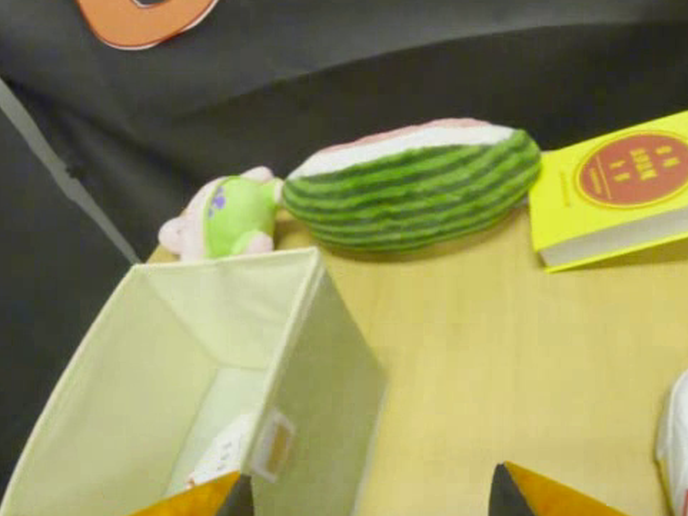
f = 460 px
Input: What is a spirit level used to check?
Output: Whether a surface is level or upright
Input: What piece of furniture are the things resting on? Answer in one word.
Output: Table
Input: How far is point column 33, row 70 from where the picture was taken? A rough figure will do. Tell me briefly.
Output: Maybe 72 cm.
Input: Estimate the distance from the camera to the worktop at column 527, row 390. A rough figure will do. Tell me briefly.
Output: About 34 cm from the camera.
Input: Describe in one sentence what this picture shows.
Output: A gripper's view of a light wooden table with an open cream box, a pink and green plush toy, a striped watermelon-slice plush and a yellow book, in front of a dark cloth.
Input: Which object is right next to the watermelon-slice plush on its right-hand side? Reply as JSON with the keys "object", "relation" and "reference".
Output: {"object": "yellow book", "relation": "next to, on the right", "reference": "watermelon-slice plush"}
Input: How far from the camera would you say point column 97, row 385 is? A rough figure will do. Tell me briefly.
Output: 33 cm, roughly.
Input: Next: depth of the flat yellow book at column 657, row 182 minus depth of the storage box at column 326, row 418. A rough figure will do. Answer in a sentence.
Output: It's 8 cm farther away.
